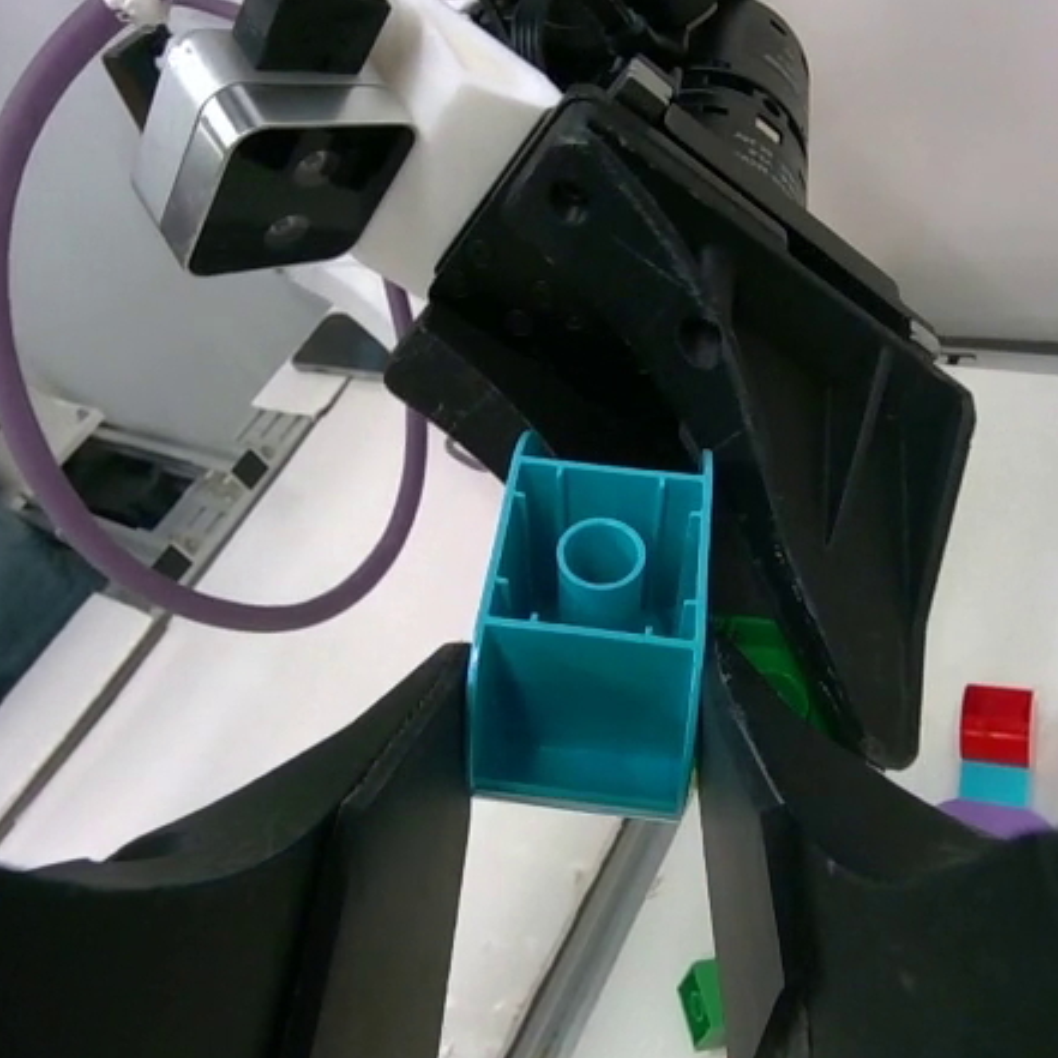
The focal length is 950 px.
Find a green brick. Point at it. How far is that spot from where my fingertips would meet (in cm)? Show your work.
Where the fingertips would meet: at (587, 657), depth: about 14.9 cm
Green brick: at (699, 989), depth: about 45.4 cm
Forward = object depth - fingertip depth = 45.4 - 14.9 = 30.5 cm
Right of the fingertips: about 4.3 cm
Down from the fingertips: about 20.0 cm
Straight-line distance = sqrt(forward^2 + right^2 + down^2) = sqrt(30.5^2 + 4.3^2 + 20.0^2) = 36.7 cm
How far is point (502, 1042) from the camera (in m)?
0.501
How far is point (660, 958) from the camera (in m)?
0.500
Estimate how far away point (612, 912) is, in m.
0.524
